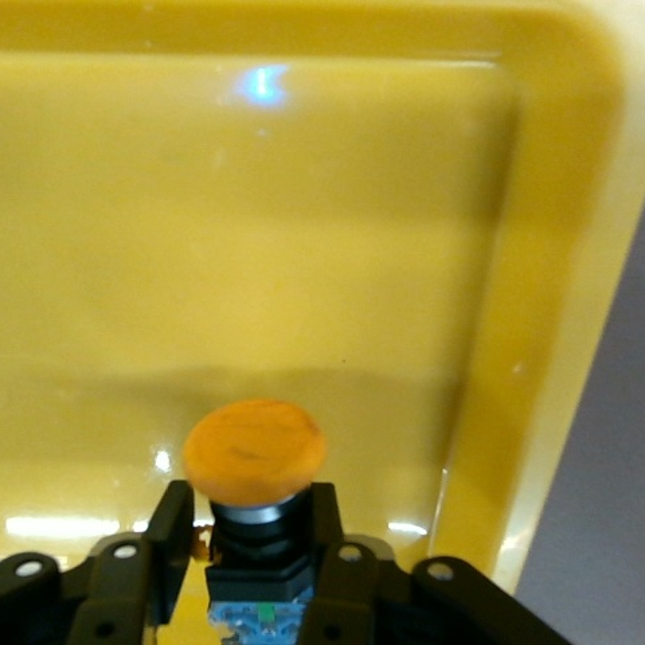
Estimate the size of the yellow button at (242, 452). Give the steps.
True size ~ 3.9 cm
Edges: (183, 456), (325, 448)
Size in pixels = sqrt((325 - 183)**2 + (456 - 448)**2) = 142 px
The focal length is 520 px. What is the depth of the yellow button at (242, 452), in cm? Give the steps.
Depth = focal length * true size / size in pixels = 520 * 3.9 / 142 = 14.3 cm
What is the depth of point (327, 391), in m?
0.189
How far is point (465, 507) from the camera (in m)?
0.198
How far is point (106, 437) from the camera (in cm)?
19.6
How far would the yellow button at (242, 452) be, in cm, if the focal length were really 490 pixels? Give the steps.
Depth = focal length * true size / size in pixels = 490 * 3.9 / 142 = 13.5 cm
